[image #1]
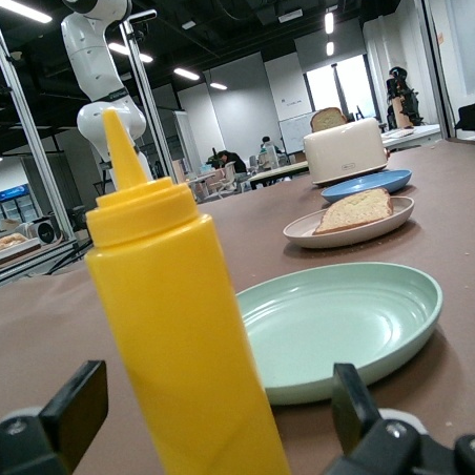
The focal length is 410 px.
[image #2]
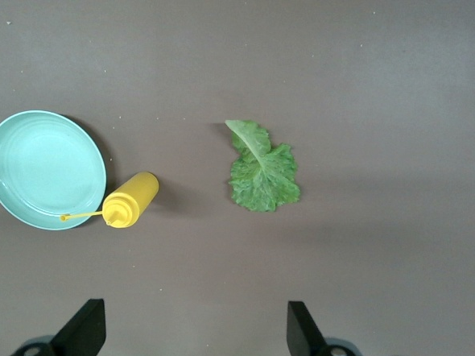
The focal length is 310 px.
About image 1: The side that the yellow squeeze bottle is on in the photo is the left.
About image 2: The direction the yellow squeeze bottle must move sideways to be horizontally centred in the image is right.
